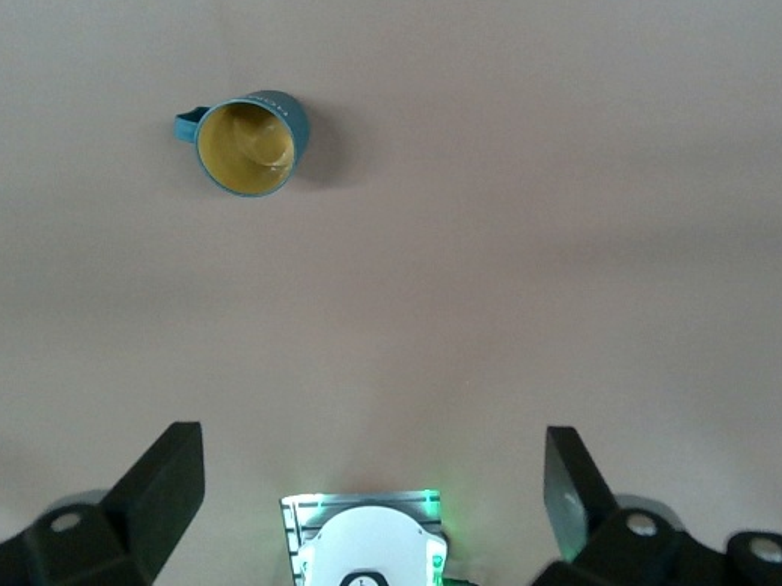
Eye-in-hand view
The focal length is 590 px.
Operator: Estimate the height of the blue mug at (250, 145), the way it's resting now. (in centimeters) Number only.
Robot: 9.1
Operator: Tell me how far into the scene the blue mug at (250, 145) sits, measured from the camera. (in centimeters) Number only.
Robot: 56.8
